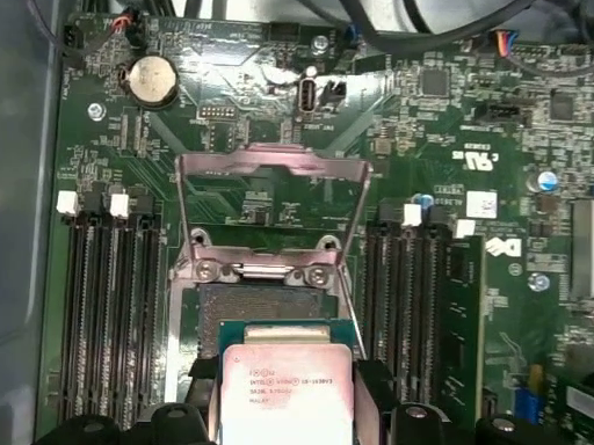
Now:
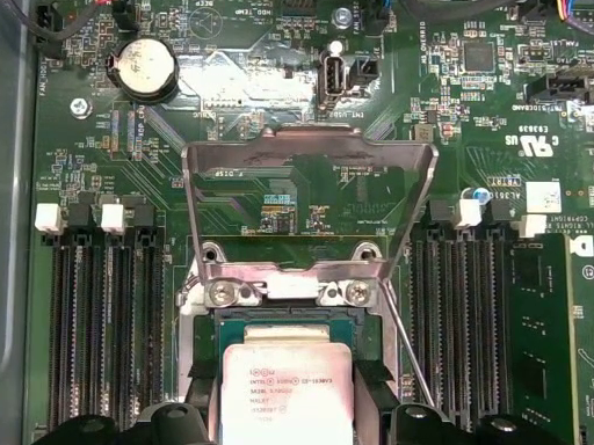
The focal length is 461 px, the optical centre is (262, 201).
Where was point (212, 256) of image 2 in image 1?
[200, 240]
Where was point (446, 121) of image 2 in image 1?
[403, 136]
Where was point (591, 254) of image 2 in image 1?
[518, 254]
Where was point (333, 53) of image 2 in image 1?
[308, 77]
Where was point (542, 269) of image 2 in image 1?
[466, 264]
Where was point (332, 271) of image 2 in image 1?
[298, 257]
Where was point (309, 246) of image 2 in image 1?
[280, 236]
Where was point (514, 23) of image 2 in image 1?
[467, 55]
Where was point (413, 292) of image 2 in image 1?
[366, 278]
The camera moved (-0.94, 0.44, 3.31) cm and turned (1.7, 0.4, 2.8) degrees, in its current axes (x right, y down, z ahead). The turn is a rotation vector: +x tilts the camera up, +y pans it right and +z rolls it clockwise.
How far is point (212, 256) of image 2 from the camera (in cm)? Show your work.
In image 1: (200, 240)
Lens distortion: small
Without the rotation = (200, 240) rotated by (-1.7, -0.4, -2.8) degrees = (199, 257)
Disparity in x = 199 - 212 = -13 px
Pixels from centre = 199 - 262 = -63 px
Depth = (focal length * move right - pixels from centre * move ahead) / disparity = (461 * (-0.94) - (-63) * 3.31) / (-13) = (-433.34 - (-208.53)) / (-13) = -224.81 / (-13) = 17.3 cm
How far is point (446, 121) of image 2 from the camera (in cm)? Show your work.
In image 1: (403, 136)
Lens distortion: small
Without the rotation = (403, 136) rotated by (-1.7, -0.4, -2.8) degrees = (396, 143)
Disparity in x = 396 - 446 = -50 px
Pixels from centre = 396 - 262 = 134 px
Depth = (focal length * move right - pixels from centre * move ahead) / disparity = (461 * (-0.94) - 134 * 3.31) / (-50) = (-433.34 - 443.54) / (-50) = -876.88 / (-50) = 17.5 cm
